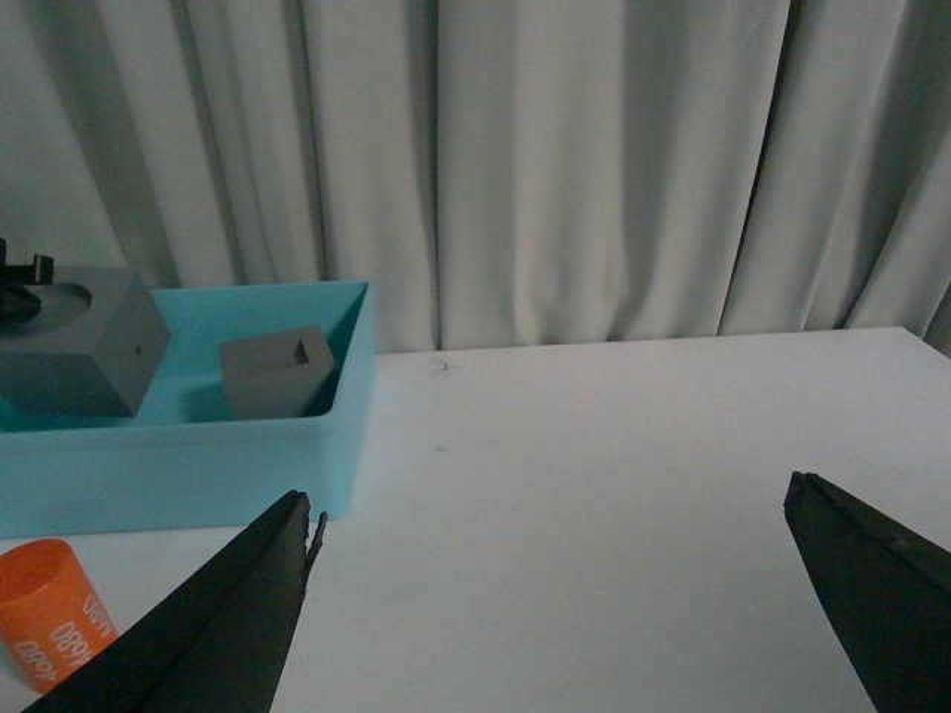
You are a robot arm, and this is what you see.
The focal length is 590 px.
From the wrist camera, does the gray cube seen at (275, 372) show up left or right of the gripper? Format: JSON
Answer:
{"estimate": "left"}
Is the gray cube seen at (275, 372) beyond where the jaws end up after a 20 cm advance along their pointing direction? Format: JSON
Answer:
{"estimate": true}
